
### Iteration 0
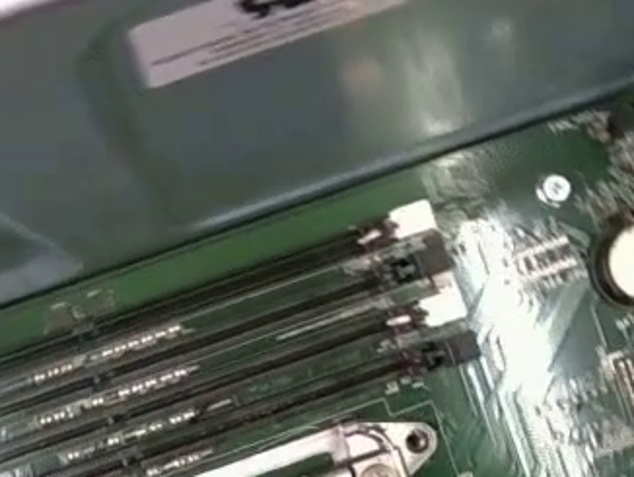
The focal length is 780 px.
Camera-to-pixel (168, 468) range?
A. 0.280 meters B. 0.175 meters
B

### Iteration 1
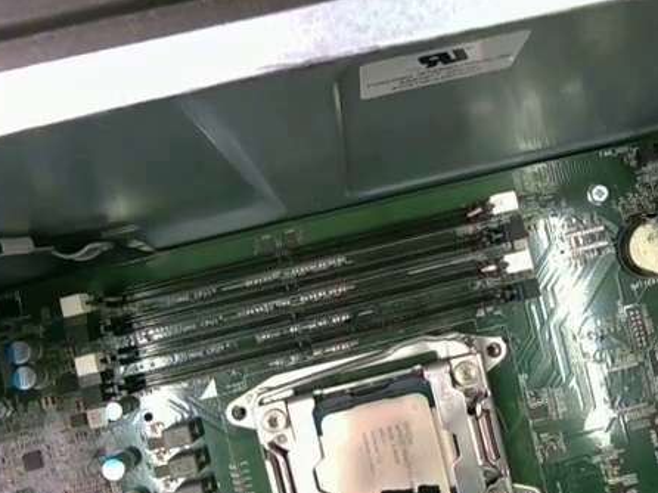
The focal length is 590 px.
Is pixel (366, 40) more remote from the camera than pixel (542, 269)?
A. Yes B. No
B
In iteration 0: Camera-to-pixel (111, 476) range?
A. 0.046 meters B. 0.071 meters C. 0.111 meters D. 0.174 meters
D
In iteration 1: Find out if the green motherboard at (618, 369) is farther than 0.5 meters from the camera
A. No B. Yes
A
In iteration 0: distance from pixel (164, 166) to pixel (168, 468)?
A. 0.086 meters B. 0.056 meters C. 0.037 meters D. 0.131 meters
A
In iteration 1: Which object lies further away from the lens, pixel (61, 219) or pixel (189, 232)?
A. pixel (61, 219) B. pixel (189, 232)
B
